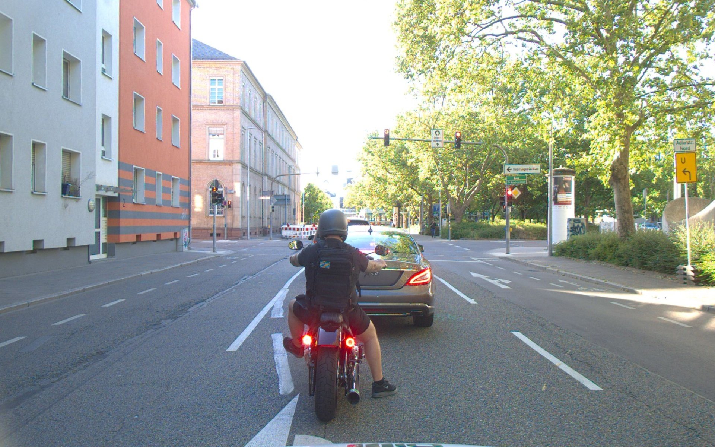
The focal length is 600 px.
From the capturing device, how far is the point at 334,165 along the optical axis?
5198 cm

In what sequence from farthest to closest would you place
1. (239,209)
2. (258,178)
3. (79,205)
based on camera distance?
(258,178) → (239,209) → (79,205)

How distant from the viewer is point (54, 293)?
42.2ft

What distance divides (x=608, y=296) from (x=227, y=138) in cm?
3922

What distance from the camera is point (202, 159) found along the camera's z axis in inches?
1895

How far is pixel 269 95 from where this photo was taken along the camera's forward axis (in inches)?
2369

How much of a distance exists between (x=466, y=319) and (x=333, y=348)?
5.44 meters

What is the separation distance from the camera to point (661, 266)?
17236 mm

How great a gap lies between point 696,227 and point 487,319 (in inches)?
402

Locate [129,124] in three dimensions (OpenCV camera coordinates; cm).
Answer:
(-883, -342, 2268)

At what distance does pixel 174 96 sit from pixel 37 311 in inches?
765

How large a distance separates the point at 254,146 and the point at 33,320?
47741mm

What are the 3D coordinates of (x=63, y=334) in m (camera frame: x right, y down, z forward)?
(-4.21, 1.53, 8.42)

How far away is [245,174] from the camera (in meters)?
50.9

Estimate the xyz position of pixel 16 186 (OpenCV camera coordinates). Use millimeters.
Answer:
(-8667, -803, 15018)

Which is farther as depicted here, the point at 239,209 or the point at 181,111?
the point at 239,209

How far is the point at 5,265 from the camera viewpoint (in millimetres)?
14842

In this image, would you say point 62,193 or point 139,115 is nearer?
point 62,193

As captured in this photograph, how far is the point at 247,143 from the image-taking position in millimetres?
51269

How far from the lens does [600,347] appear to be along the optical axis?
25.0 ft

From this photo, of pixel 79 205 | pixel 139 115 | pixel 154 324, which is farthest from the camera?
pixel 139 115

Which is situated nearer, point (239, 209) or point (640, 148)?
point (640, 148)

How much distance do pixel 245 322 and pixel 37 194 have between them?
976 cm
